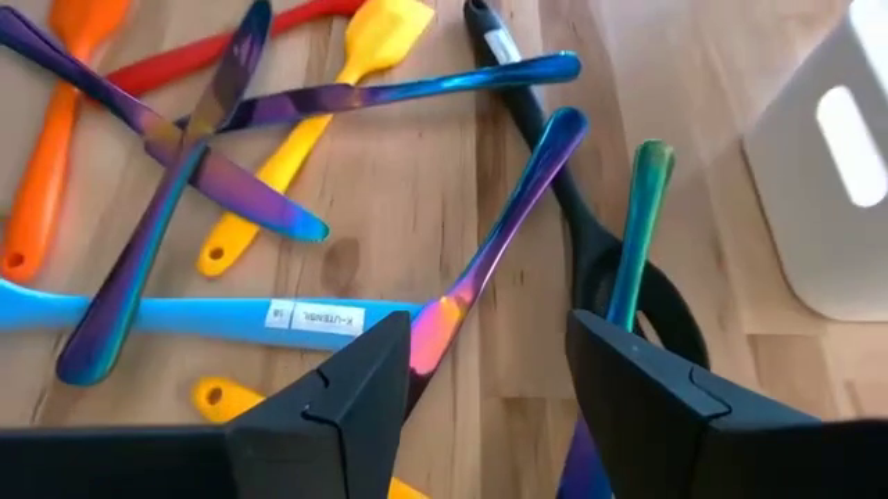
What move in the gripper's own frame would carry the fingertips to the iridescent purple utensil at [90, 352]? A rough figure will do.
Answer:
15 centimetres left, then 4 centimetres down, then 5 centimetres forward
In this image, how far are the gripper's fingertips from the orange spatula at [93, 22]? A rough figure will do.
Answer:
30 centimetres
